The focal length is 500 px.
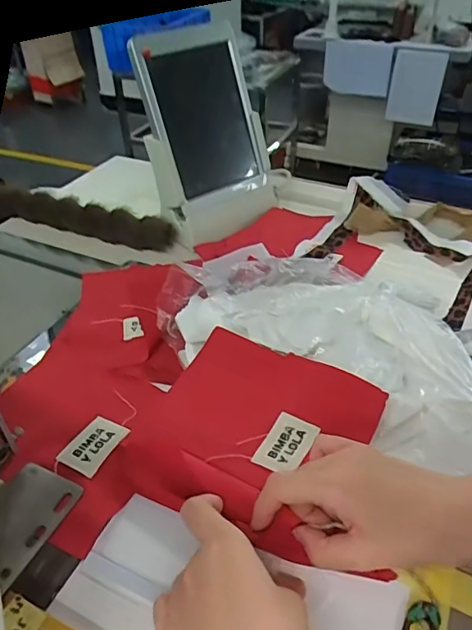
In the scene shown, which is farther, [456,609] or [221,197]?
[221,197]

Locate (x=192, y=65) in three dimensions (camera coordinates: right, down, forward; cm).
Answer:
(-4.8, -27.3, 54.8)

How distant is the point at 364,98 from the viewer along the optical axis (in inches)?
89.93

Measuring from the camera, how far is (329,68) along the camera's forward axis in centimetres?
209.2

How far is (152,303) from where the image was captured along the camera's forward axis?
0.48 metres

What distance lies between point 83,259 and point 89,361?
203 mm

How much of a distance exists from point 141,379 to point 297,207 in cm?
39.7

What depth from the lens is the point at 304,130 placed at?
2698 millimetres

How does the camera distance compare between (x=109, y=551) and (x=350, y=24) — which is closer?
(x=109, y=551)

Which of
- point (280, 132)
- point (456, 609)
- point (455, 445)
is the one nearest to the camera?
point (456, 609)

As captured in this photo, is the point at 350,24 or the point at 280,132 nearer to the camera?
the point at 350,24

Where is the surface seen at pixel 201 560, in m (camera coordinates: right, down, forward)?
(-0.019, 0.132, 0.270)

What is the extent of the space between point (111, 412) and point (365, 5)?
6.992 feet

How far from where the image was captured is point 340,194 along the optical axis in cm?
73.1

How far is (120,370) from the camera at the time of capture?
45.7cm

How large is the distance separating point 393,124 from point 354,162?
1.317 ft

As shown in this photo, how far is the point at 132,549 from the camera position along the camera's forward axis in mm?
337

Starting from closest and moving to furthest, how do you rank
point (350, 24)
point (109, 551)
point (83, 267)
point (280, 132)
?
point (109, 551) → point (83, 267) → point (350, 24) → point (280, 132)

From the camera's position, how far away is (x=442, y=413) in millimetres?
399

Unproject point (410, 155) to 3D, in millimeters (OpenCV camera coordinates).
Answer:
(752, -688, 2160)

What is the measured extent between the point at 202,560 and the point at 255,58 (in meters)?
2.07

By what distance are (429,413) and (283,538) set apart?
0.519 feet

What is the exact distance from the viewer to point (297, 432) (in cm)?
39.2
